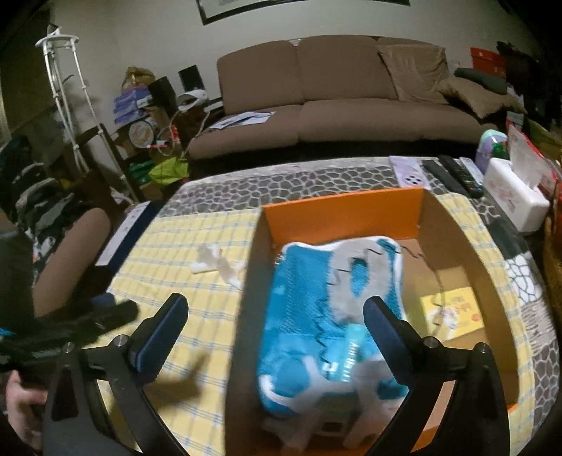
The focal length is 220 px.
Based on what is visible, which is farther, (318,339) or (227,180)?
(227,180)

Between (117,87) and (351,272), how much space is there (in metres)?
2.209

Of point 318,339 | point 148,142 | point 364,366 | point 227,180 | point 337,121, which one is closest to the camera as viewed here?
point 364,366

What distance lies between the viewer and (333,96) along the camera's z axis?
1.190 m

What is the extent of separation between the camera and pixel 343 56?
1041 mm

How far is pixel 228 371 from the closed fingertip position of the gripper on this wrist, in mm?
79

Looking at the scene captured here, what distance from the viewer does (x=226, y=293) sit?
0.307 m

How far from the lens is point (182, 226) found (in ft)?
1.517

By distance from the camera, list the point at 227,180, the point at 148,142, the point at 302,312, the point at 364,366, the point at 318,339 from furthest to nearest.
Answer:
the point at 148,142 > the point at 227,180 > the point at 302,312 > the point at 318,339 > the point at 364,366

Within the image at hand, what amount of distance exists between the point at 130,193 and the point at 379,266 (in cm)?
142.8

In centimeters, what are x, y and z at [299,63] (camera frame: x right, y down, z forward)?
(16.1, -115.4, 113.1)

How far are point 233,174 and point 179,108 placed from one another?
903 millimetres

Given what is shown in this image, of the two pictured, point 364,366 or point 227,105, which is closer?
point 364,366

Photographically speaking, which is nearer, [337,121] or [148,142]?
[337,121]

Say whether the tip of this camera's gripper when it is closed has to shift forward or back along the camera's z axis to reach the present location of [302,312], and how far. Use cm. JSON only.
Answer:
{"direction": "forward", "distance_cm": 10.2}

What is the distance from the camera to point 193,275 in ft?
1.140

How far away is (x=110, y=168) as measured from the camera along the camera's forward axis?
4.315 ft

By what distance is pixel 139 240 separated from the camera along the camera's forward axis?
1.524 feet

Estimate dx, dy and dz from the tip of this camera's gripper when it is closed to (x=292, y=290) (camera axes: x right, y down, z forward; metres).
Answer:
(0.020, 0.033, 0.127)

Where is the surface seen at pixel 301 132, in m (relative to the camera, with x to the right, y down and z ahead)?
(0.119, -0.470, 0.932)

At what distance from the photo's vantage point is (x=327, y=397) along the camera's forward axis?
0.517 ft

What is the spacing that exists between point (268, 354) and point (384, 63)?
5.520ft

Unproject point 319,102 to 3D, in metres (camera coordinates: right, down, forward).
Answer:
(0.272, -0.808, 1.145)

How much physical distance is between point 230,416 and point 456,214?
0.456m

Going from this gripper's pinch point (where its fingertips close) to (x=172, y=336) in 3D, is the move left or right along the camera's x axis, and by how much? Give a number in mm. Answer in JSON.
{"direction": "left", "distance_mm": 49}

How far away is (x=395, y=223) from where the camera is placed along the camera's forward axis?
287 mm

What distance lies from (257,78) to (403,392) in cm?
167.7
